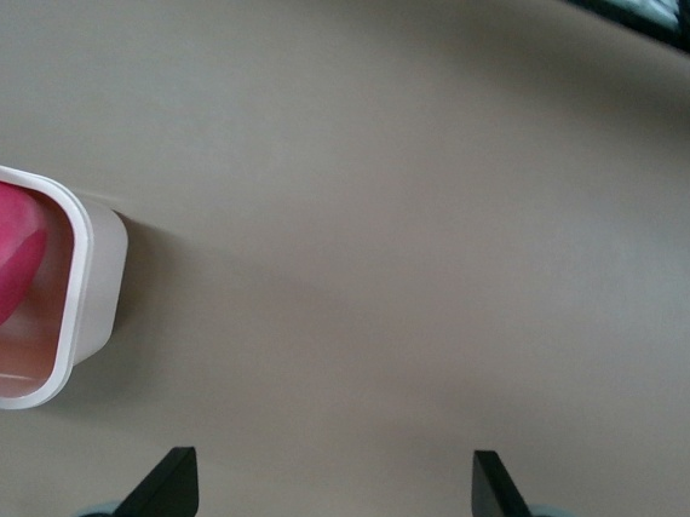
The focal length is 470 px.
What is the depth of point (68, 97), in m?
0.568
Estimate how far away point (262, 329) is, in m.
0.611
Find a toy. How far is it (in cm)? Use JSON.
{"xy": [7, 260], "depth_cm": 43.9}
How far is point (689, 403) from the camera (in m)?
0.640
